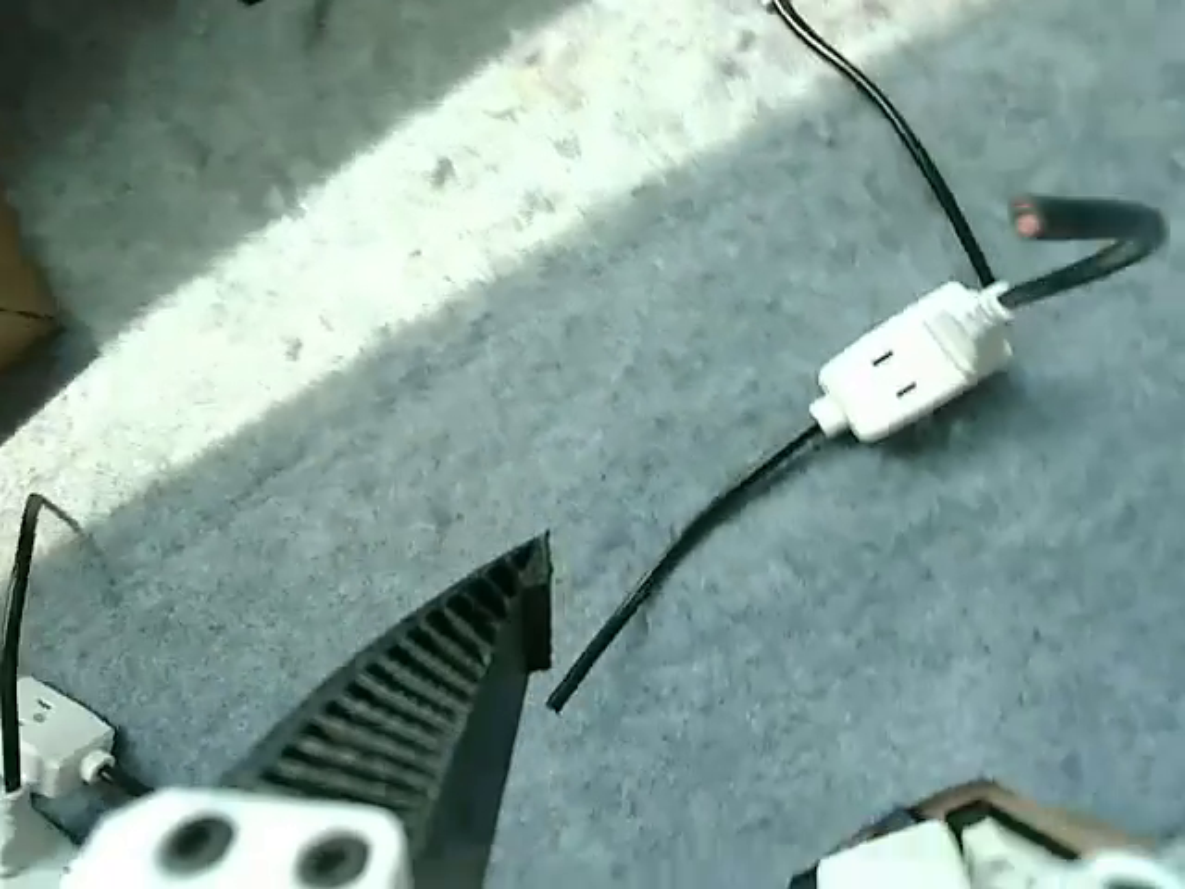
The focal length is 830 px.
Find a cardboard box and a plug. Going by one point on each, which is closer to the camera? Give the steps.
Cardboard box: at (26, 304), depth ≈ 32.2 cm
Plug: at (923, 356), depth ≈ 24.4 cm
Compare the depths: 24.4 < 32.2
Closer: plug
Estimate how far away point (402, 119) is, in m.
0.289
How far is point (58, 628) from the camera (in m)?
0.329
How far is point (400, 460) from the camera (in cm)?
29.2
